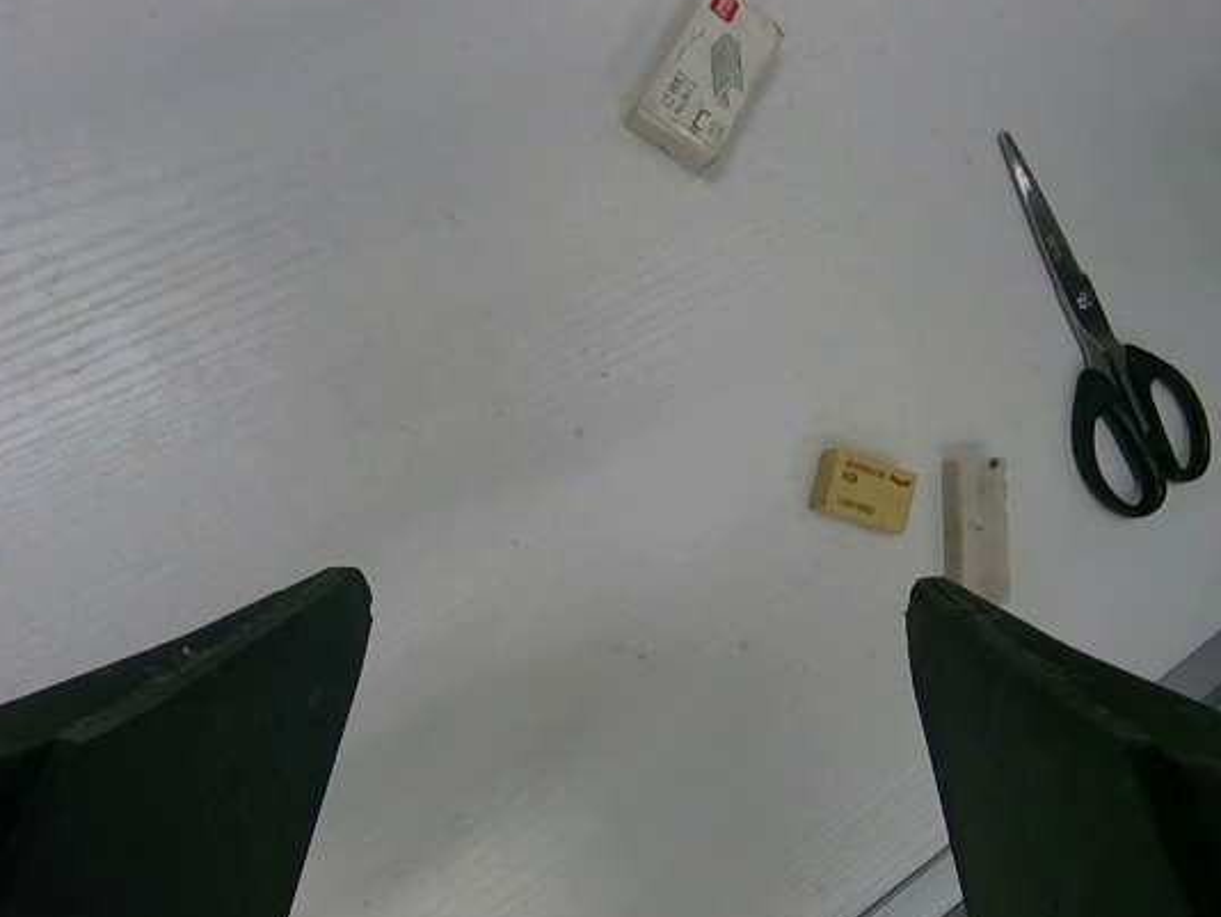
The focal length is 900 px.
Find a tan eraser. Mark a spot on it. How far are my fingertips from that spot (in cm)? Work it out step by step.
Where the fingertips would meet: at (632, 591), depth ≈ 14.9 cm
Tan eraser: at (863, 488), depth ≈ 29.9 cm
Ahead = object depth − fingertip depth = 29.9 − 14.9 = 15.0 cm
Right of the fingertips ≈ 7.1 cm
Down from the fingertips ≈ -1.7 cm
Total distance = √(ahead² + right² + down²) = √(15.0² + 7.1² + (-1.7)²) = 16.7 cm
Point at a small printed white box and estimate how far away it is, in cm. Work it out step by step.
Position in the image: (707, 76)
Edge pixels: (665, 150), (751, 5)
Span in the image = √((751 − 665)² + (150 − 5)²) = 169 px
Physical span ≈ 5.5 cm
Distance = focal length × physical span / span in the image = 900 × 5.5 / 169 = 29.3 cm
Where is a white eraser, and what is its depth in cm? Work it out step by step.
Position in the image: (972, 527)
Edge pixels: (945, 524), (1007, 524)
Span in the image = 1007 − 945 = 62 px
Physical span ≈ 2.2 cm
Distance = focal length × physical span / span in the image = 900 × 2.2 / 62 = 31.9 cm
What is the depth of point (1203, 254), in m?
0.371
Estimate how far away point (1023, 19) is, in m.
0.341
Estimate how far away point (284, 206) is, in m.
0.249
